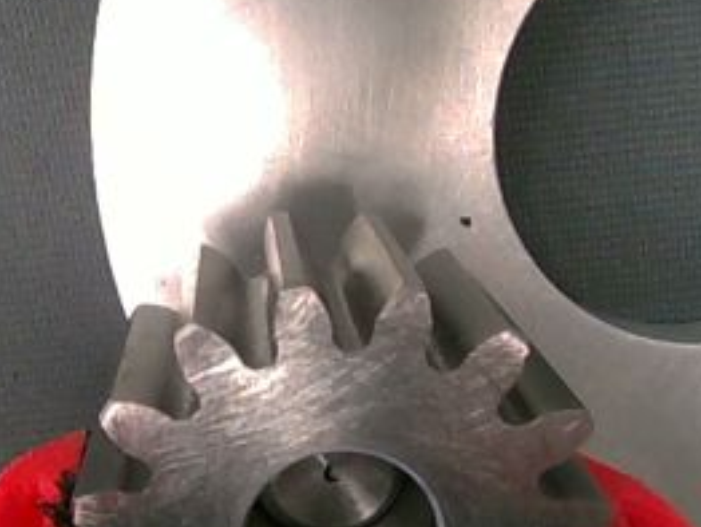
Say which is more distant from the camera: the point at (309,153) or the point at (167,440). Answer: The point at (309,153)
What's the distance from my viewpoint to the point at (616,298)? [cm] Answer: 13.0 centimetres
How do the point at (351,338) and the point at (573,207) compare, which is closer to the camera? Answer: The point at (351,338)
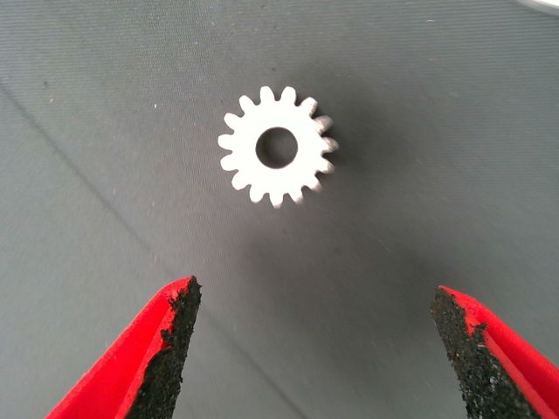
Say which is more distant from the camera: the loose gear seen at (278,146) or the point at (49,278). Answer: The point at (49,278)
What's the distance from my viewpoint to the point at (406,356)? [cm] Answer: 16.4 centimetres
How do the point at (492,329) and the point at (63,120) compare, which is closer to the camera? Answer: The point at (492,329)
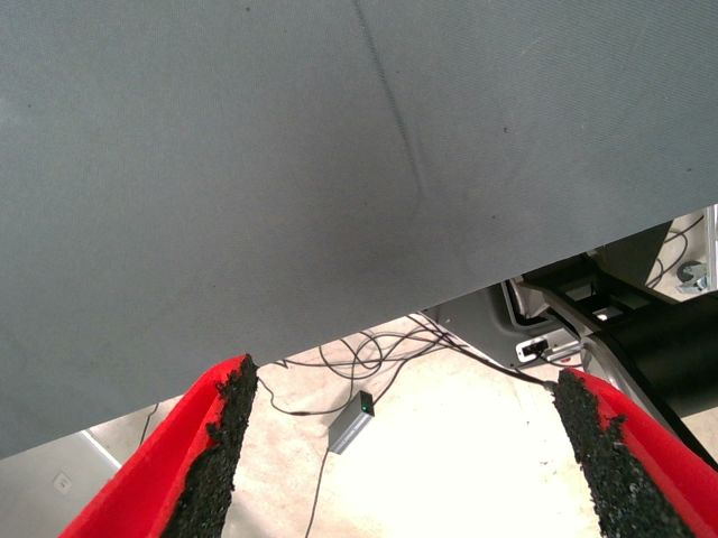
Say which is more distant from the camera: the small box seen at (349,423) or the point at (109,49). Answer: The small box seen at (349,423)
What's the distance from my viewpoint to the point at (107,201)? [cm] Answer: 21.0 centimetres
How do the point at (21,112) and the point at (128,379) compare, which is closer to the camera? Answer: The point at (21,112)
